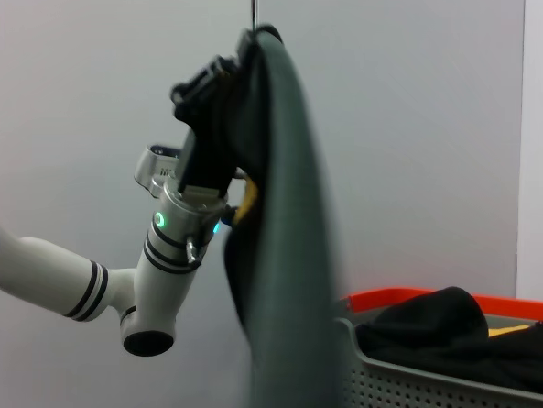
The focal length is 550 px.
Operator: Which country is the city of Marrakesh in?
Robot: Morocco
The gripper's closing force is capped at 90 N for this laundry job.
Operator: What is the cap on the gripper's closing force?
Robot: 90 N
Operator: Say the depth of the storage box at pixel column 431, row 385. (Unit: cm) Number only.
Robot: 49.7
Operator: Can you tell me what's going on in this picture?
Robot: A white robot arm with a black gripper is holding up a piece of dark grey-green fabric, with a grey basket of dark cloth beside it against a plain pale wall.
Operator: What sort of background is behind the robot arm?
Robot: A plain, pale grey wall
